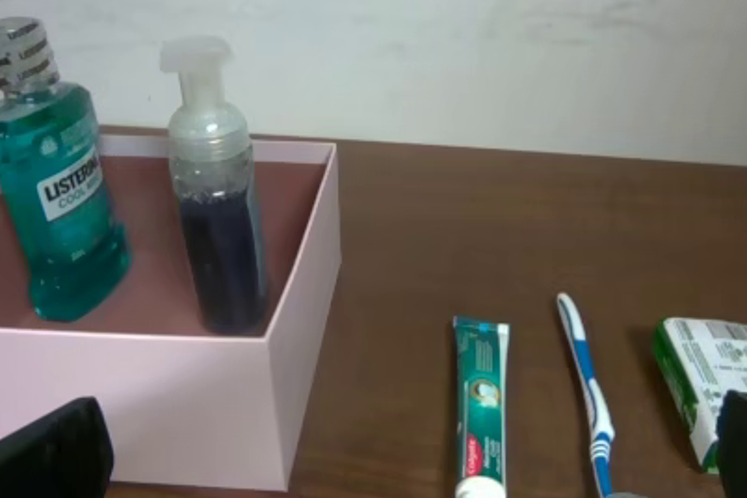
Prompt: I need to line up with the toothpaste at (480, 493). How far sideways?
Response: Right by 3.4 cm

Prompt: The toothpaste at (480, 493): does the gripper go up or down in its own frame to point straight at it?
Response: Down

